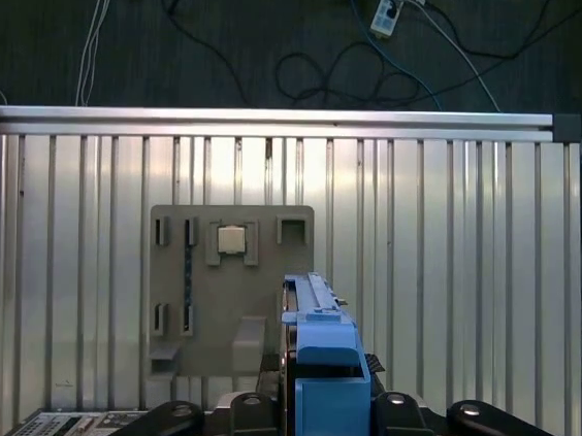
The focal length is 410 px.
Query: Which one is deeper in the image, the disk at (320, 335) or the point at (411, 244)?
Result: The point at (411, 244)
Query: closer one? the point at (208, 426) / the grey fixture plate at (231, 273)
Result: The point at (208, 426)
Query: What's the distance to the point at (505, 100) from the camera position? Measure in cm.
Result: 140 cm
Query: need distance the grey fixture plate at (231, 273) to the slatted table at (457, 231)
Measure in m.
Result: 0.30 m
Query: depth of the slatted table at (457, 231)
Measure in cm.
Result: 54 cm
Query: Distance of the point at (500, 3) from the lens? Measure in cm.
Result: 141 cm
